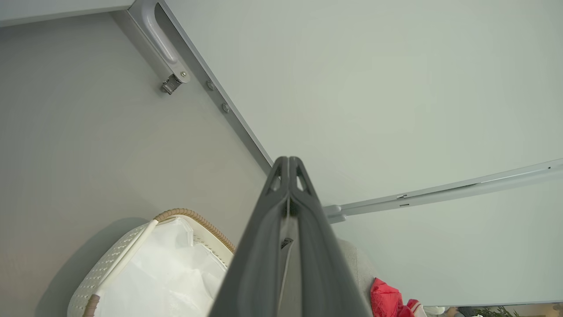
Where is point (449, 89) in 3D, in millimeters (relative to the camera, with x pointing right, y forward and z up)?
(449, 566, 165)

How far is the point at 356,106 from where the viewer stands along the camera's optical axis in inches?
25.66

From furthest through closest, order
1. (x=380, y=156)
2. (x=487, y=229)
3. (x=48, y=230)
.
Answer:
(x=487, y=229)
(x=380, y=156)
(x=48, y=230)

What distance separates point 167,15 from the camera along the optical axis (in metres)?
0.610

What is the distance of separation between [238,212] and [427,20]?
2.426 ft

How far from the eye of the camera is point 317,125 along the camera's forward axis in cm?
71.9

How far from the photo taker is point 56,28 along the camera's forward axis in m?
0.412

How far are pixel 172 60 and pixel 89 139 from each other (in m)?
0.279

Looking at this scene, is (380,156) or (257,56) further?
(380,156)

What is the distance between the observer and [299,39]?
0.578 metres

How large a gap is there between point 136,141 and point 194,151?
0.533ft

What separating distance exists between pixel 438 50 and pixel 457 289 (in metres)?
1.291

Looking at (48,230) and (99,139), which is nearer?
(48,230)

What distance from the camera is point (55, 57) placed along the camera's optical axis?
15.72 inches

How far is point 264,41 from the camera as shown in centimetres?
59.8

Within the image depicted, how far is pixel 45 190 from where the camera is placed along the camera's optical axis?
339mm

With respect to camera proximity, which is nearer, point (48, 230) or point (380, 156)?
point (48, 230)

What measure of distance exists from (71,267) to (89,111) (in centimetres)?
29.6

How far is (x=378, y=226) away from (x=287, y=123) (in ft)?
2.081

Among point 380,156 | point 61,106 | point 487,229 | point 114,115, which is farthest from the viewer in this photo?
point 487,229

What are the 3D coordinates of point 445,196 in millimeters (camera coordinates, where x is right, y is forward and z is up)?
(605, 784, -171)

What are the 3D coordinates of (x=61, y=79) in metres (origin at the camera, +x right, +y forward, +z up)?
(-0.439, 0.400, 0.141)

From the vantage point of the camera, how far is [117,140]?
0.462 metres
